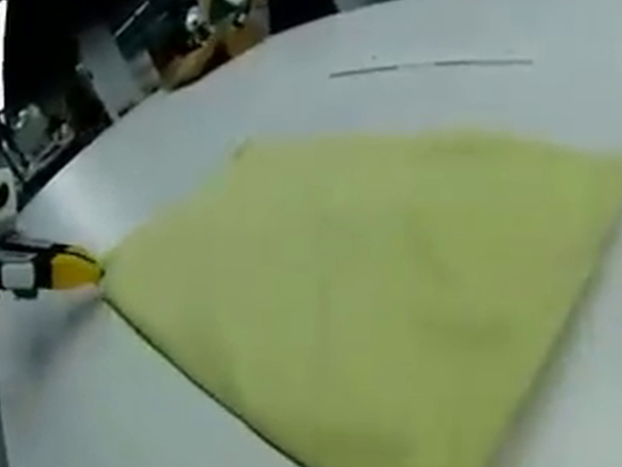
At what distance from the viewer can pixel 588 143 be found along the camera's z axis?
20.8 centimetres

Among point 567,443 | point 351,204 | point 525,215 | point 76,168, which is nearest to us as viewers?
point 567,443

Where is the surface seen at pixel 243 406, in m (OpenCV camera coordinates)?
(-0.033, 0.074, 0.179)

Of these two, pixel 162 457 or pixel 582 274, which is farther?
pixel 162 457

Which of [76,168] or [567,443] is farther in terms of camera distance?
[76,168]

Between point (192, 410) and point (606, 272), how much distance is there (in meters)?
0.200

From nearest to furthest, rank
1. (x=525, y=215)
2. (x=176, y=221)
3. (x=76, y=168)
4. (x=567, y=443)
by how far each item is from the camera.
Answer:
1. (x=567, y=443)
2. (x=525, y=215)
3. (x=176, y=221)
4. (x=76, y=168)

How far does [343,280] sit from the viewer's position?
0.656ft

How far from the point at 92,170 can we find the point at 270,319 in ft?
3.069

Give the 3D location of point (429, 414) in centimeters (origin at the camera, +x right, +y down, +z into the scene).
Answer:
(3.8, 6.0, 13.0)

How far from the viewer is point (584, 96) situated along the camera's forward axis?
24.8 centimetres

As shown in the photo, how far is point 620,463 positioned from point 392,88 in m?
0.387

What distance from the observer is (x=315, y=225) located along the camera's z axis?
0.251 metres

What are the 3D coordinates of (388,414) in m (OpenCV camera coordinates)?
(0.025, 0.063, 0.138)

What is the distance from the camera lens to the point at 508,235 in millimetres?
174

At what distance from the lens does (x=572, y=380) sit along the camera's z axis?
11.8cm

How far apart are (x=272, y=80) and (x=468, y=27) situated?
0.323 m

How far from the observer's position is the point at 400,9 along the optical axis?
80.8cm

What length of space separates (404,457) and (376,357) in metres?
0.043

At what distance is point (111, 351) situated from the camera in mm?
281

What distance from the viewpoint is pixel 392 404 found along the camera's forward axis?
0.460ft

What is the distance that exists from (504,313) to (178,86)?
1.377m

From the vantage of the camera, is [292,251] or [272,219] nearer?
[292,251]
